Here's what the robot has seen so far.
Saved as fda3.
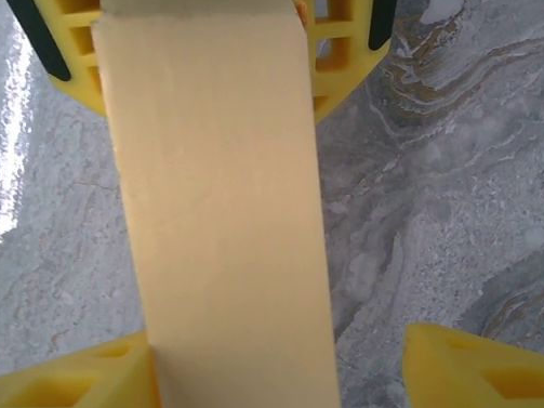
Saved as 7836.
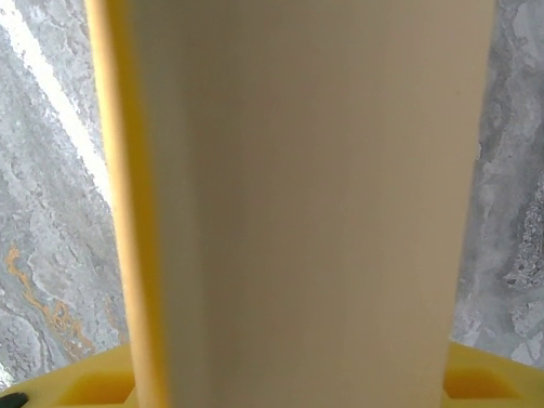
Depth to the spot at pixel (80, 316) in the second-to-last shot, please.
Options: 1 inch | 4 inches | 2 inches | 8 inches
8 inches

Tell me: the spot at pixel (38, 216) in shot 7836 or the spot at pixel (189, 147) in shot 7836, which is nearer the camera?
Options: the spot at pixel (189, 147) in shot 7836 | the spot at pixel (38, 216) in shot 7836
the spot at pixel (189, 147) in shot 7836

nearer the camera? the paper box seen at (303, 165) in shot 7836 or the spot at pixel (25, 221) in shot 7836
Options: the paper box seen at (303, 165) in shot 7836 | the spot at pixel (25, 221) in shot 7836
the paper box seen at (303, 165) in shot 7836

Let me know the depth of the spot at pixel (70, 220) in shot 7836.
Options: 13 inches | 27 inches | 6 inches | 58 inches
6 inches

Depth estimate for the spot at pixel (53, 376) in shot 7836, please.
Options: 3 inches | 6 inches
3 inches

